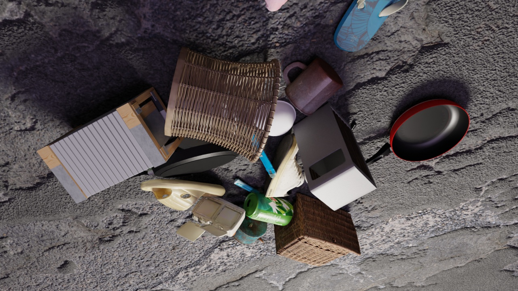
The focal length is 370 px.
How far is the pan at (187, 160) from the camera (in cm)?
94.6
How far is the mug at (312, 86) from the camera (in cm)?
85.8
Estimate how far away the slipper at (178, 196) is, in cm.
103.1
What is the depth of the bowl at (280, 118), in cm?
95.3
